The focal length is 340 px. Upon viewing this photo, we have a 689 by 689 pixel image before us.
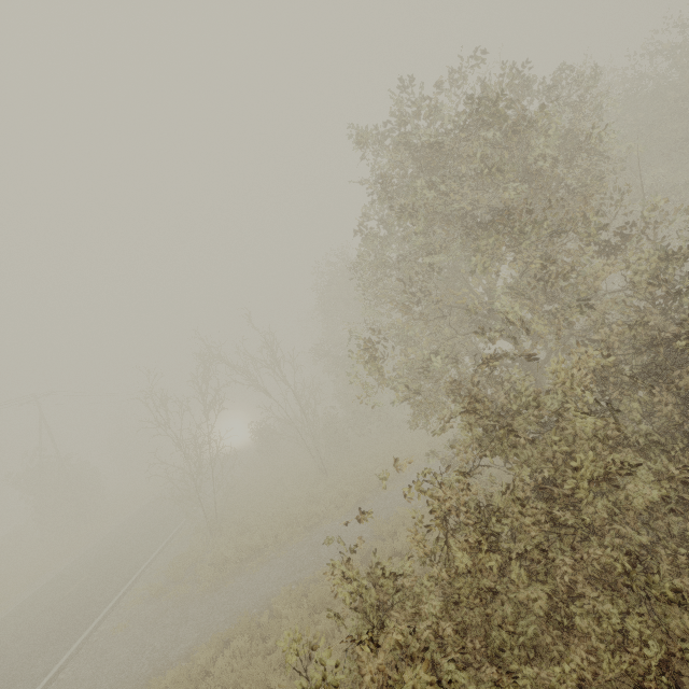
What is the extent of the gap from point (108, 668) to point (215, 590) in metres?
3.52

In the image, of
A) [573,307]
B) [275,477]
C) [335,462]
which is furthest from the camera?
[275,477]

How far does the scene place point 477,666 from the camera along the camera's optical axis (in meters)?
5.25

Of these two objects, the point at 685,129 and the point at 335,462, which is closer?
the point at 685,129

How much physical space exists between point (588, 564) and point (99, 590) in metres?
19.8

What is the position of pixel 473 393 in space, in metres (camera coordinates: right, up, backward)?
(2.43, -0.93, -6.52)

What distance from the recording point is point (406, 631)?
4367 millimetres

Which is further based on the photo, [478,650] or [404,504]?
[404,504]

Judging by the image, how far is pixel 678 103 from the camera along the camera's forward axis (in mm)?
15039

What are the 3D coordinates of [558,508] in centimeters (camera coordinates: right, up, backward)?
(317, -244, -511)

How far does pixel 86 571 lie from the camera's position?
18484 mm

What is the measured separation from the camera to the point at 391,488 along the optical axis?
1658 centimetres

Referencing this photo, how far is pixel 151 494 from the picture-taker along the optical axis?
33.1m

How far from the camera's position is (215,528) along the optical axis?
18.1 meters

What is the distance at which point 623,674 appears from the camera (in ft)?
15.6

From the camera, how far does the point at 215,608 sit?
1201 cm

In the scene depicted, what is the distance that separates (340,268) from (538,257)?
18.9 m

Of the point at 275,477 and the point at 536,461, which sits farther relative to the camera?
the point at 275,477

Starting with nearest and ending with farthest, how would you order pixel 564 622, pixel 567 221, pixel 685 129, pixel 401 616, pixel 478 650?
pixel 401 616 → pixel 564 622 → pixel 478 650 → pixel 567 221 → pixel 685 129

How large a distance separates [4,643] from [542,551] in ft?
68.0

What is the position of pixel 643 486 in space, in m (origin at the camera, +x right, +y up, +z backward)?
(4.09, -1.94, -4.72)

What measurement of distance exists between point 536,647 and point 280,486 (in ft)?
56.6
